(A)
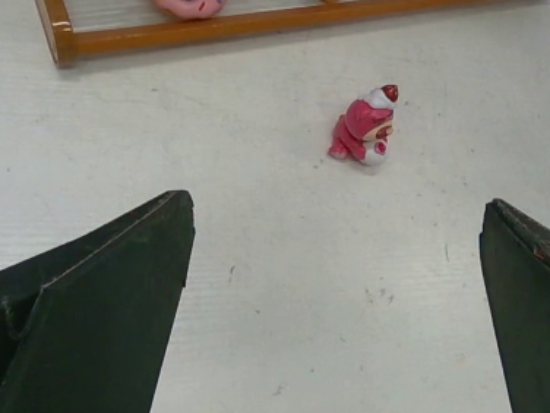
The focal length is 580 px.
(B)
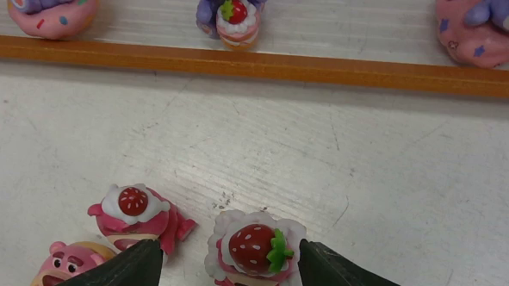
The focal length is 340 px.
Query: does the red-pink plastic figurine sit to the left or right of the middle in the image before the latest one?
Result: right
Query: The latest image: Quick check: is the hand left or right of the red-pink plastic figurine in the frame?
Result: right
